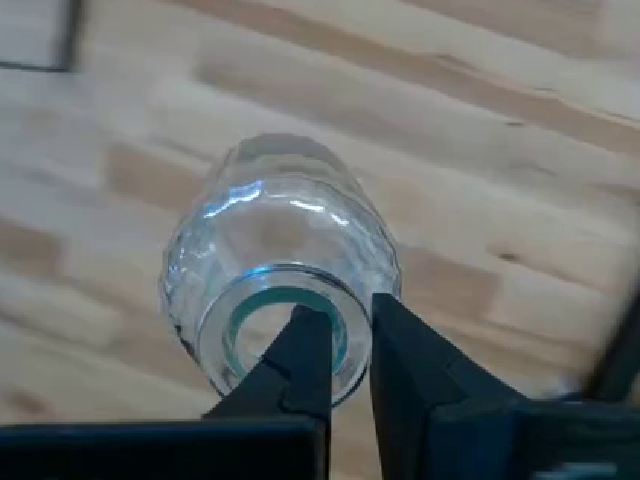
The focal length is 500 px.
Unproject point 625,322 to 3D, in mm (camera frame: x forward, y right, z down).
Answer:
(356, 214, 58)

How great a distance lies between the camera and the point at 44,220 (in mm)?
355

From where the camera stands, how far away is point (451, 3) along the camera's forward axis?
306mm

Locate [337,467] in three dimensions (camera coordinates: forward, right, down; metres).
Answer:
(0.402, 0.014, 0.183)

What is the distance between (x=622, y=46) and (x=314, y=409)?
1.115 ft

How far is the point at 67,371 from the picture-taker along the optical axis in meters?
0.389

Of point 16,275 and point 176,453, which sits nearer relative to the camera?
point 176,453

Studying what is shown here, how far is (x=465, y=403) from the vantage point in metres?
0.063

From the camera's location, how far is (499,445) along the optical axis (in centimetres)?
4.5

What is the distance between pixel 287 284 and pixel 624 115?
12.25 inches

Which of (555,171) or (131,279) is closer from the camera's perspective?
(555,171)

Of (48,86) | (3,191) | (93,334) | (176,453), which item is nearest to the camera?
(176,453)

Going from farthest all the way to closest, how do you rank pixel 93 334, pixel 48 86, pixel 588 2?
pixel 93 334 > pixel 48 86 > pixel 588 2

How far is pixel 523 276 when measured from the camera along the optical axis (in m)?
0.352

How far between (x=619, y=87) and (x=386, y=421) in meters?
0.319

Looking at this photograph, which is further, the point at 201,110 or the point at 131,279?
the point at 131,279

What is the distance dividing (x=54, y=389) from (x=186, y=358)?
11.8 cm

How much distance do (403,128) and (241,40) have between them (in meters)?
0.120

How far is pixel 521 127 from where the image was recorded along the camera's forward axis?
324mm

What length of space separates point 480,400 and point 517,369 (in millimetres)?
340

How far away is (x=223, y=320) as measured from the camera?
99 millimetres

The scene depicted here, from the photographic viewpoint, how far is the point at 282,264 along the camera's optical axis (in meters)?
0.100

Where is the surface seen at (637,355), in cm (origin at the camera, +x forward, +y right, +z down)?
(35.0, 21.8, 8.0)
